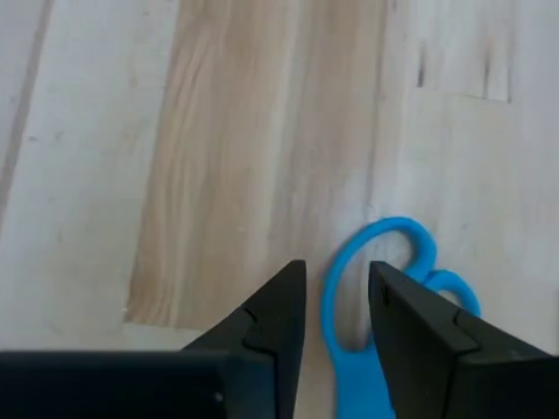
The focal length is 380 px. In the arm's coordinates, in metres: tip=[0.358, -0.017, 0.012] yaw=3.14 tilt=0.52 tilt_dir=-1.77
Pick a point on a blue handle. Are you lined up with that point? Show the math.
Blue handle: at (363, 402)
Where the gripper would land: (327, 273)
Error right in the picture ≈ 0.012 m
Error up in the picture ≈ -0.041 m
Picture right, in the arm's axes = (cos(yaw), sin(yaw)) = (cos(3.14), sin(3.14)) = (-1.000, 0.002)
Picture up, in the arm's axes = (-sin(yaw), cos(yaw)) = (-0.002, -1.000)
Move = error right · picture right + error up · picture up = 0.012 · (-1.000, 0.002) + (-0.041) · (-0.002, -1.000) = (-0.012, 0.041) m
Target = tip + move = (0.358, -0.017) + (-0.012, 0.041) = (0.346, 0.024) m
Length of the move = √((-0.012)² + 0.041²) = 0.043 m
Lined up (within 0.02 m)? 0.043 ≥ 0.02, so no
